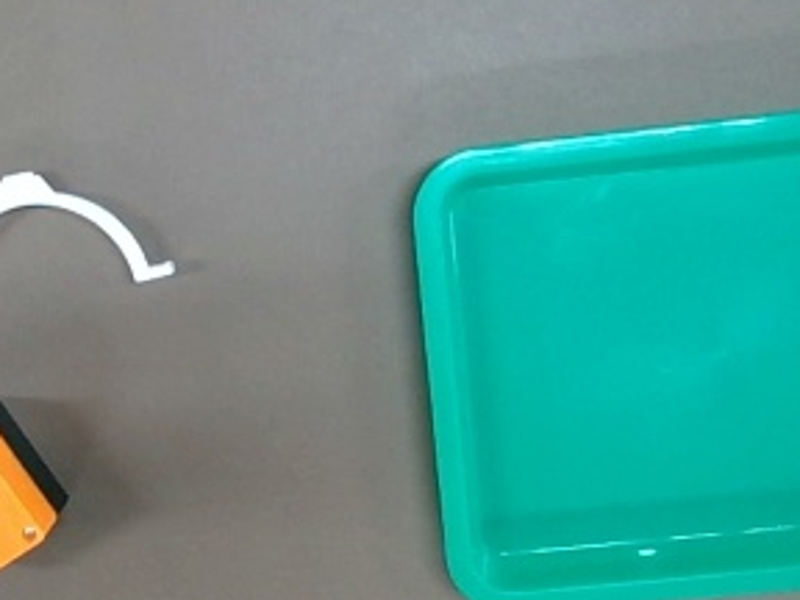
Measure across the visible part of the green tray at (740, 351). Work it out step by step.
True span ≈ 26.2 cm
Edges: (725, 122), (768, 589)
Span in pixels = √((768 − 725)² + (589 − 122)²) = 469 px
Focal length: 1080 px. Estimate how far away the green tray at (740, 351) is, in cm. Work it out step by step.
Depth = focal length × true span ÷ span in pixels = 1080 × 26.2 ÷ 469 = 60.3 cm
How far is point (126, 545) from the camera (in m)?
0.640
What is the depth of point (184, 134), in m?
0.605
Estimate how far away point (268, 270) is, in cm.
61.4
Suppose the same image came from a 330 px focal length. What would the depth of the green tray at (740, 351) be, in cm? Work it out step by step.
Depth = focal length × true span ÷ span in pixels = 330 × 26.2 ÷ 469 = 18.4 cm
